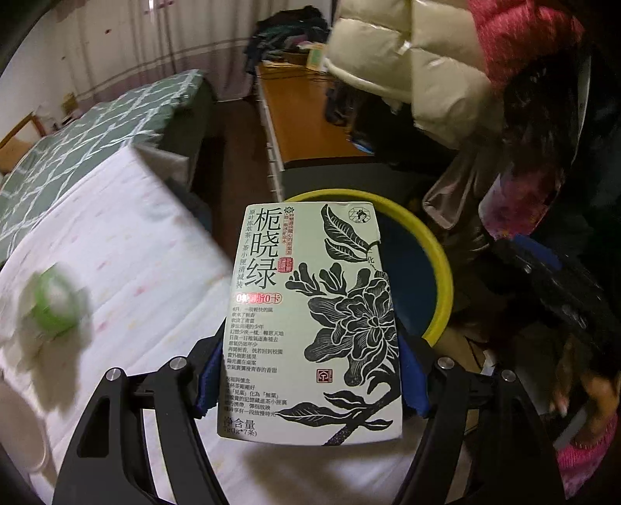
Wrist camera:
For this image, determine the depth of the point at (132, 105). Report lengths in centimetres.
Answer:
approximately 97.8 cm
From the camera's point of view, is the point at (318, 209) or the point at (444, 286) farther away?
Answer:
the point at (444, 286)
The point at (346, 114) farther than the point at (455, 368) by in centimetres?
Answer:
approximately 58.4 cm
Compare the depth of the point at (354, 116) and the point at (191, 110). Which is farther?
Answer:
the point at (191, 110)
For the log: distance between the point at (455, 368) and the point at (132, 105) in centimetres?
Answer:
approximately 178.2 cm
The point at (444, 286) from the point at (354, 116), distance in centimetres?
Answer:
approximately 52.5 cm
